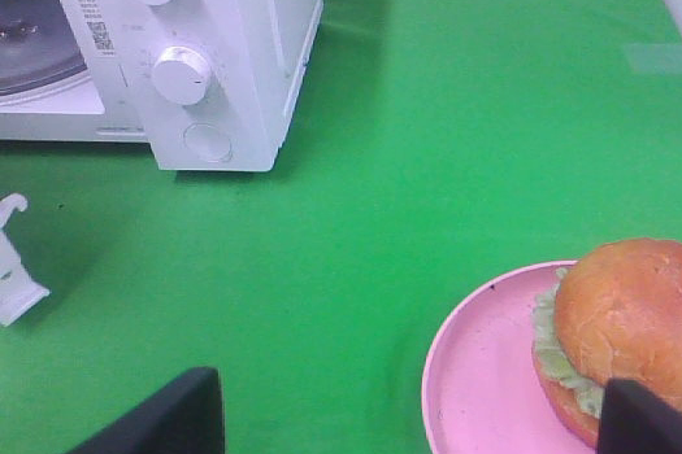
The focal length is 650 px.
Along the gripper's pointing direction, would the burger lie beyond a 200 millimeters advance?
a) Yes b) No
b
What forward distance along the gripper's axis separates the fingertips from the pink plate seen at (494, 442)?
a) 310 millimeters b) 481 millimeters c) 200 millimeters
c
What vertical jog, in the tool frame, puts the fingertips in line with the pink plate?
a) up: 158 millimeters b) down: 158 millimeters
b
How far to the left or right of where the gripper is pointing is the pink plate?
a) right: 47 millimeters b) left: 47 millimeters
a
